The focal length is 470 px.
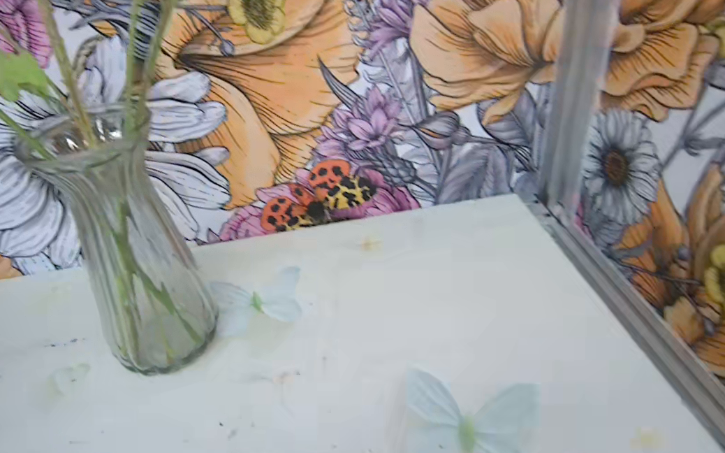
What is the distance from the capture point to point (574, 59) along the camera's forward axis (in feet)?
1.79

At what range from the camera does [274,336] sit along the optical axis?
0.46 m

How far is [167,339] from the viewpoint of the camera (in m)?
0.42

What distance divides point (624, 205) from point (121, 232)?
509mm

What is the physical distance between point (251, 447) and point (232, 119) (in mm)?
327

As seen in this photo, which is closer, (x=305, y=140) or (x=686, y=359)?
(x=686, y=359)

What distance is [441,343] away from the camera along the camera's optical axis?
0.44 m

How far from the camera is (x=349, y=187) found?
1.982 feet

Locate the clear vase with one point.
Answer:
(147, 280)

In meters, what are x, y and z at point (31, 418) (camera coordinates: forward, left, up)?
(0.398, 0.297, -0.160)

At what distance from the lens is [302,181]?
58.7 cm

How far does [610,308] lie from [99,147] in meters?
0.47

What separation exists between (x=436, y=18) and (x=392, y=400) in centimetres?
36.8

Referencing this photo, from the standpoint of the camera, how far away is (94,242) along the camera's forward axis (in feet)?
1.20

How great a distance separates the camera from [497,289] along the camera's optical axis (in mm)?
485

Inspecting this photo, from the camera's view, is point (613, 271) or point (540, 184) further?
point (540, 184)

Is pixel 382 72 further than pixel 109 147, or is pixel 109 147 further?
pixel 382 72

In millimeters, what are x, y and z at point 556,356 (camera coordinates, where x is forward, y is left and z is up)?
(419, -164, -104)
